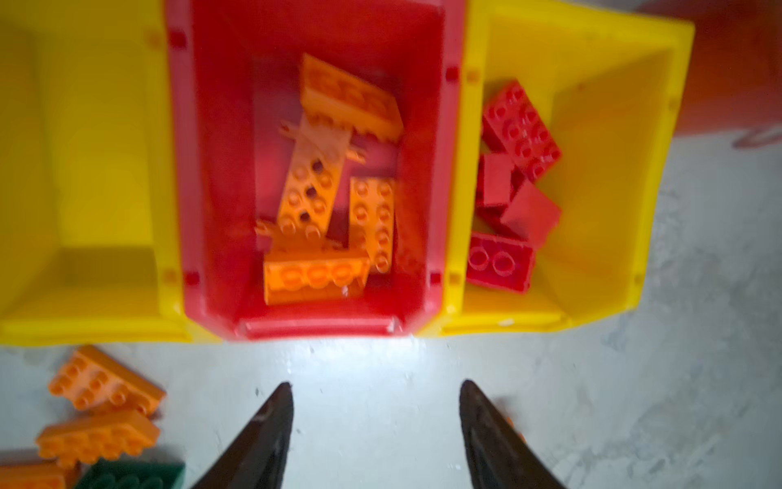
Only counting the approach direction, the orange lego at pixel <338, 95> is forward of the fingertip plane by 111 millimetres.
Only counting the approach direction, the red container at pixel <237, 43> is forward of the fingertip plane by 115 millimetres.
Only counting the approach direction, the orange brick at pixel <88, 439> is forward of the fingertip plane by 50 millimetres.
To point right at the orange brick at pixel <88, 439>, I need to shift 197 millimetres to the left and 114 millimetres down.
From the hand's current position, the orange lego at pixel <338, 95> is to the left.
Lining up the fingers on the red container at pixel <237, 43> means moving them 73 millimetres to the left and 109 millimetres up.
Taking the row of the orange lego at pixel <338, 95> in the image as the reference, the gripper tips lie below it.
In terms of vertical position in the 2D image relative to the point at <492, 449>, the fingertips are further up.
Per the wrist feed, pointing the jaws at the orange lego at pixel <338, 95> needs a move up.
